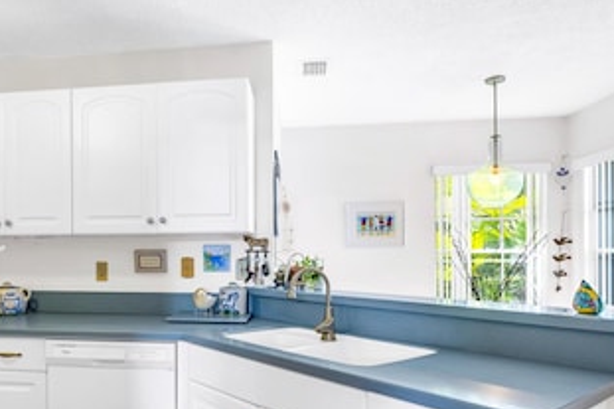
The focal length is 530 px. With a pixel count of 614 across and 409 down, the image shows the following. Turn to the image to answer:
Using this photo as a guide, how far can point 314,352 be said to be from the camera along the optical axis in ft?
6.48

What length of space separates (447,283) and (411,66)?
2500mm

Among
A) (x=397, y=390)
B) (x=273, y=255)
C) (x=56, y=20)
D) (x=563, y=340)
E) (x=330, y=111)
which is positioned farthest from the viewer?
(x=330, y=111)

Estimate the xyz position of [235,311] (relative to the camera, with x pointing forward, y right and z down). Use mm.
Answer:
(2656, -377, 556)

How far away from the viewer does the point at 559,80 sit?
4.21 meters

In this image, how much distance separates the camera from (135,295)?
2.90 meters

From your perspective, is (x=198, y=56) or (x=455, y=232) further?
(x=455, y=232)

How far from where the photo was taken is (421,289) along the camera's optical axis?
5.36 meters

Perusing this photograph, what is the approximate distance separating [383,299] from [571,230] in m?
3.78

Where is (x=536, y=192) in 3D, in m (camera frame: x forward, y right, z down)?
(5.49, 2.11, -0.07)

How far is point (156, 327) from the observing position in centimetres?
241

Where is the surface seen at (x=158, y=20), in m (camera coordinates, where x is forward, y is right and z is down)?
(2.68, -0.77, -0.92)

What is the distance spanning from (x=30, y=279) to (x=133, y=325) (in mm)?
928

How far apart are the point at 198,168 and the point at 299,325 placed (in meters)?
0.92

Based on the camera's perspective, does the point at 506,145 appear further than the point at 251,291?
Yes

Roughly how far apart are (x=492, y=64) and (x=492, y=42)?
0.42 m

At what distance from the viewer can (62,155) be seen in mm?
2631

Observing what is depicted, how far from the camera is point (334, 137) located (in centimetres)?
545

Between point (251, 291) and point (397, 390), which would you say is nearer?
point (397, 390)

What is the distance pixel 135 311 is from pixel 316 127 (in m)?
3.06

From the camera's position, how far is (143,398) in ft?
7.12

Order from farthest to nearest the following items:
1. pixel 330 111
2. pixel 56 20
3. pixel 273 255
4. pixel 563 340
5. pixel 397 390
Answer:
pixel 330 111 > pixel 273 255 > pixel 56 20 > pixel 563 340 > pixel 397 390

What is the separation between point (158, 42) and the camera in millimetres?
2944
